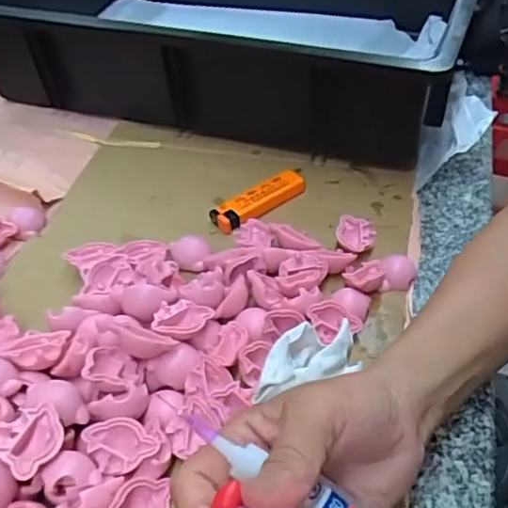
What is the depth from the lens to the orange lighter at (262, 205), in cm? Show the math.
Opposite edges: (213, 223), (303, 176)
True span across the line of sight ≈ 7.9 cm
Span in pixels = sqrt((303 - 213)^2 + (223 - 176)^2) = 102 px
Focal length ≈ 580 px
Depth = focal length * true span / span in pixels = 580 * 7.9 / 102 = 44.9 cm
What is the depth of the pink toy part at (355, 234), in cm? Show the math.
Opposite edges: (335, 233), (376, 233)
True span across the line of sight ≈ 3.0 cm
Span in pixels = 376 - 335 = 41 px
Depth = focal length * true span / span in pixels = 580 * 3.0 / 41 = 42.4 cm
